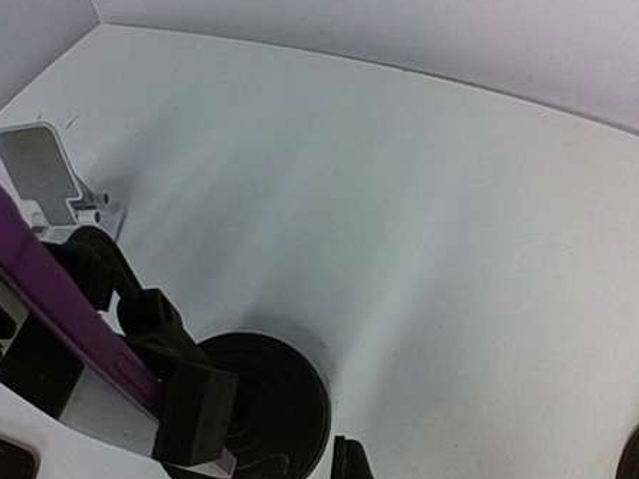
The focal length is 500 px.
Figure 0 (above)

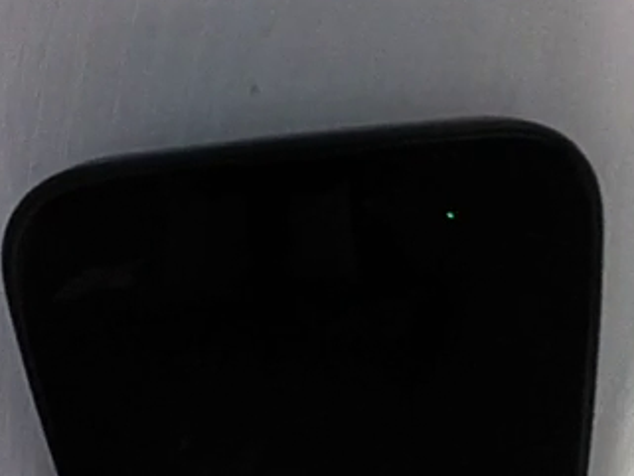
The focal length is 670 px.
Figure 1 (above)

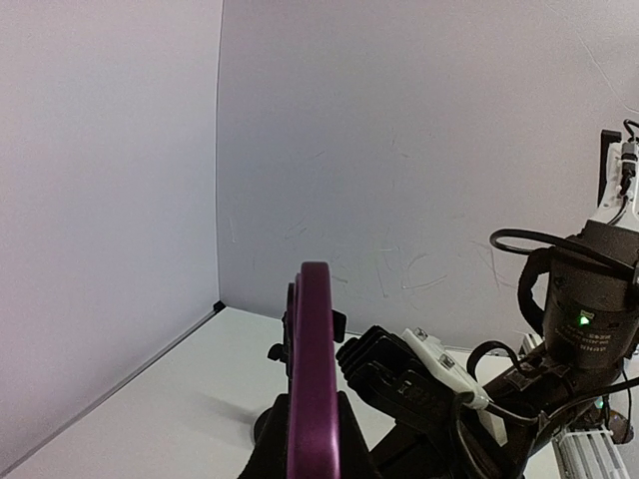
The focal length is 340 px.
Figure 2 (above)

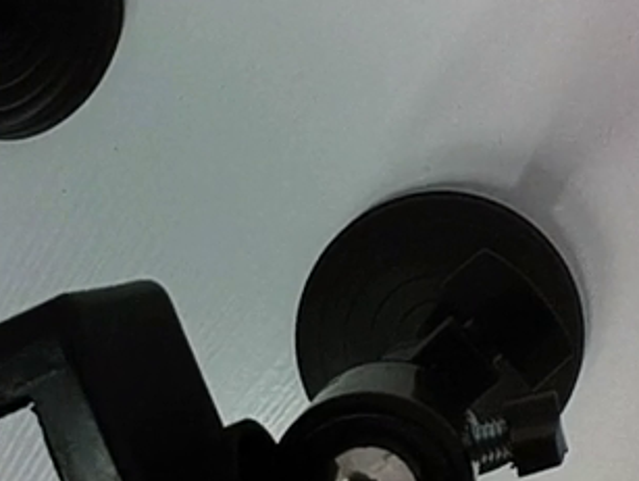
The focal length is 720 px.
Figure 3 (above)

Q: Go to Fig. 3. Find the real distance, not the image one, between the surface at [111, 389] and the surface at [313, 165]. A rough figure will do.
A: around 222 mm
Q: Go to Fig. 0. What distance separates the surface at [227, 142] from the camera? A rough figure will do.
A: around 444 mm
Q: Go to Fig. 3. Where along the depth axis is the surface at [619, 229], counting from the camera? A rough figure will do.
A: around 270 mm
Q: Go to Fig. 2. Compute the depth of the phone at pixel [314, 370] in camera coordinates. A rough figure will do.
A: around 60 mm
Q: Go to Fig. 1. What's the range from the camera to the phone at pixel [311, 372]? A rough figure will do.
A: around 79 mm
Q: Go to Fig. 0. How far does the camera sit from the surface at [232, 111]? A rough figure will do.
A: around 470 mm
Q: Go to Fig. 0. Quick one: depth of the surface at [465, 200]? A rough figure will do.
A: around 374 mm
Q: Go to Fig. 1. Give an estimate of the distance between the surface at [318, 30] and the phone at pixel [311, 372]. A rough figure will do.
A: around 40 mm
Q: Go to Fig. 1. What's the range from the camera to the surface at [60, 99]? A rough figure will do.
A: around 76 mm
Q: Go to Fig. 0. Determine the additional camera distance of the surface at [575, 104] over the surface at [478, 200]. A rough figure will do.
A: around 70 mm
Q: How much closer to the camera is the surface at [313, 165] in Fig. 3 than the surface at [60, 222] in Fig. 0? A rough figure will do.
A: 69 mm
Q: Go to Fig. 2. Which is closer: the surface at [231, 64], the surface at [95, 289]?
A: the surface at [95, 289]
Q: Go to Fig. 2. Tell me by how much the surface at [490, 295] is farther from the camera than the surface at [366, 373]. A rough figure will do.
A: around 519 mm
